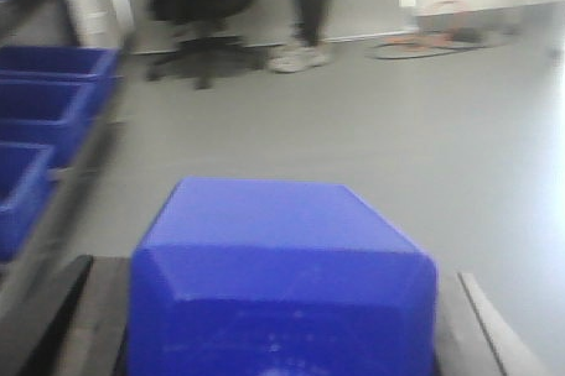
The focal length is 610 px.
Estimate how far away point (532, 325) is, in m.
1.439
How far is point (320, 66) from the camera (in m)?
3.181
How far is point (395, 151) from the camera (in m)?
2.277
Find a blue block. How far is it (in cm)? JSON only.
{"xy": [281, 312], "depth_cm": 8.0}
